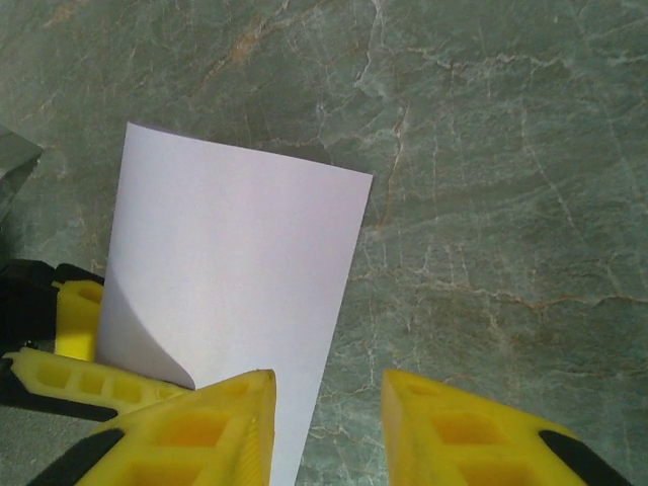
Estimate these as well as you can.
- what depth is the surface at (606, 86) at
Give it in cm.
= 10.5
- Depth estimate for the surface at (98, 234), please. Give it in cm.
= 22.7
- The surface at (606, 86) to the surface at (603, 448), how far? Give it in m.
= 0.097
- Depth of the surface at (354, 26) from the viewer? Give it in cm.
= 14.4
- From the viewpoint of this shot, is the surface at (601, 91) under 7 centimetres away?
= No
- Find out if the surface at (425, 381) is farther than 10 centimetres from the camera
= No
